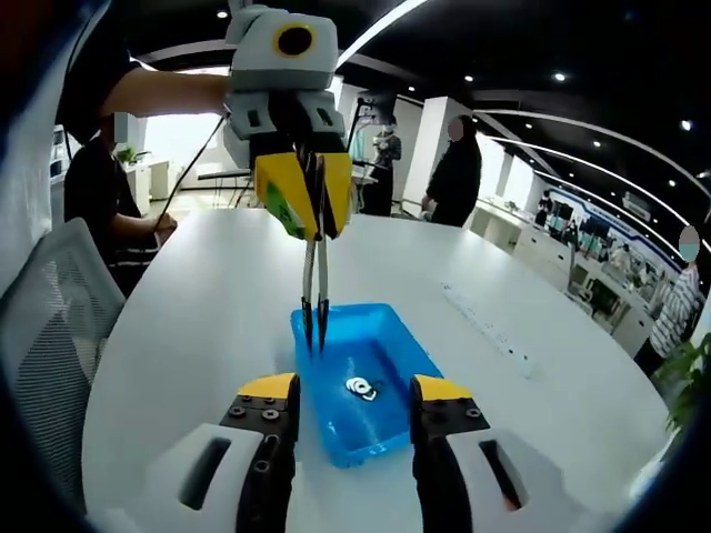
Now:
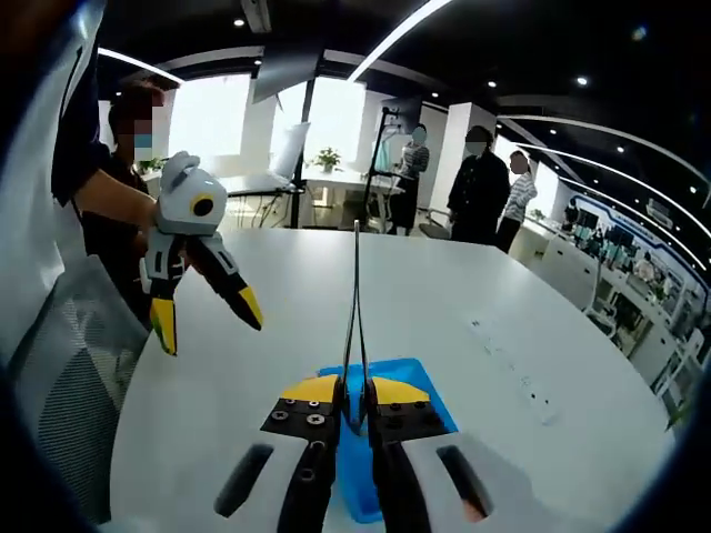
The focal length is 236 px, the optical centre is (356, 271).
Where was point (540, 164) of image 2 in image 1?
[515, 158]
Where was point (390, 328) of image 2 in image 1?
[363, 288]
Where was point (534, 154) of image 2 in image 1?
[510, 148]
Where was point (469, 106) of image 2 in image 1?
[445, 99]
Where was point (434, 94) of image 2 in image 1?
[411, 88]
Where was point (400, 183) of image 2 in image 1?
[373, 173]
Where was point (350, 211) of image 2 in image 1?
hidden
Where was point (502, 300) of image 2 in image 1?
[474, 271]
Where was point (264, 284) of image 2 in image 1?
[240, 253]
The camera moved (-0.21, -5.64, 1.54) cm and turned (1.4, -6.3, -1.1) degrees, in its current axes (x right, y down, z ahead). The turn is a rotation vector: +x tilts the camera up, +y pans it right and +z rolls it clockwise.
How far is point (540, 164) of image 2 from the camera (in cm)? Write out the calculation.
In image 1: (515, 158)
Lens distortion: too large to triangulate
Depth ≈ 406.0 cm
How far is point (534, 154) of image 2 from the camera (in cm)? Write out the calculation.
In image 1: (510, 148)
Lens distortion: too large to triangulate
Depth ≈ 398.3 cm
